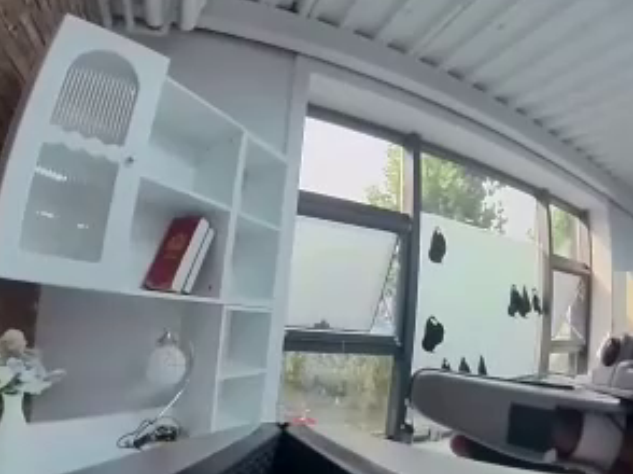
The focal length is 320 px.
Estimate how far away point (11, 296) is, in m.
1.009
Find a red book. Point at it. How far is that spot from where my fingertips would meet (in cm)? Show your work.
Where the fingertips would meet: pixel (313, 410), depth ≈ 11.0 cm
Red book: pixel (186, 233), depth ≈ 108.0 cm
Forward = object depth - fingertip depth = 108.0 - 11.0 = 97.0 cm
Right of the fingertips ≈ -36.6 cm
Down from the fingertips ≈ -14.7 cm
Straight-line distance = √(forward² + right² + down²) = √(97.0² + (-36.6)² + (-14.7)²) = 104.7 cm
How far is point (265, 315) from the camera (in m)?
1.312
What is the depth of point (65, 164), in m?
0.655
